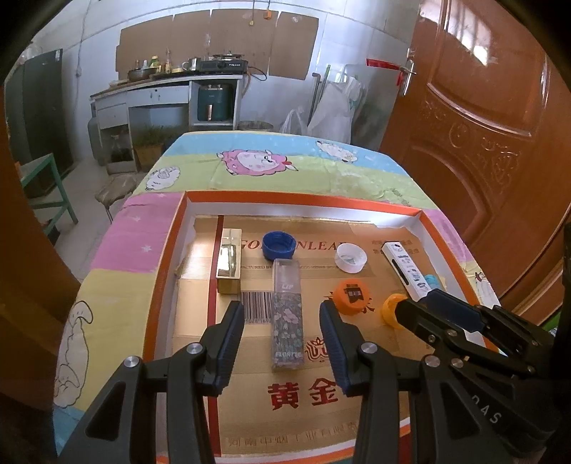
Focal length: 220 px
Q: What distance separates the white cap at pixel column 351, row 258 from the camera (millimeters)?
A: 197 millimeters
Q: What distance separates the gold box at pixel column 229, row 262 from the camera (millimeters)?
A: 162 millimeters
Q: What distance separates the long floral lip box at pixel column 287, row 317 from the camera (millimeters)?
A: 140 millimeters
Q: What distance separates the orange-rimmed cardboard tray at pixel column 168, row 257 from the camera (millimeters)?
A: 156 millimeters
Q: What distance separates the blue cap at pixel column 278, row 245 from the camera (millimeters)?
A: 200 millimeters
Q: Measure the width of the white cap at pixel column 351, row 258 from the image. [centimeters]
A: 3.1 centimeters
